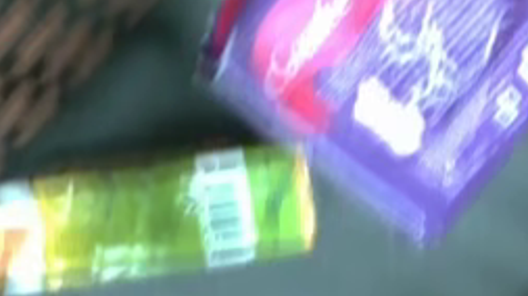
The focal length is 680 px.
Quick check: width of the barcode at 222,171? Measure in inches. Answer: 0.8 in
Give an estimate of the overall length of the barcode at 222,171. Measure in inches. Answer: 1.8 in
